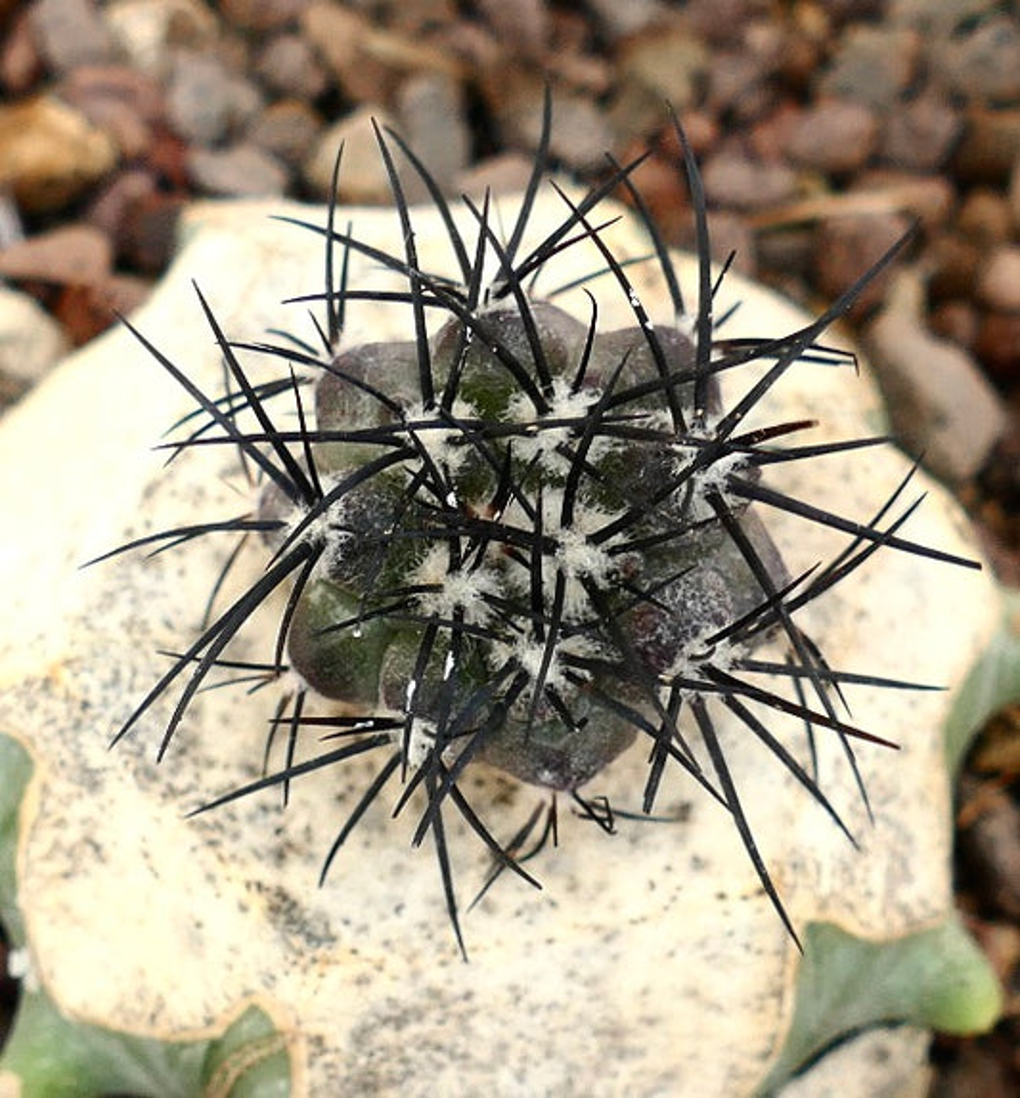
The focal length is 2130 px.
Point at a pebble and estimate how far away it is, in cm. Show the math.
Pixel: (932, 389)
Edge pixels: (888, 295), (975, 475)
Size in the image = sqrt((975 - 888)**2 + (475 - 295)**2) = 200 px
Physical size ~ 2.1 cm
Distance = focal length * physical size / size in the image = 2130 * 2.1 / 200 = 22.4 cm
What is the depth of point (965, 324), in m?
0.234
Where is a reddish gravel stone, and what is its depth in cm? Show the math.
Pixel: (856, 255)
Edge pixels: (831, 297), (879, 215)
Size in the image = sqrt((879 - 831)**2 + (297 - 215)**2) = 95 px
Physical size ~ 1.0 cm
Distance = focal length * physical size / size in the image = 2130 * 1.0 / 95 = 22.4 cm
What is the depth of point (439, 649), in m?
0.149
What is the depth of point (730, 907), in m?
0.164
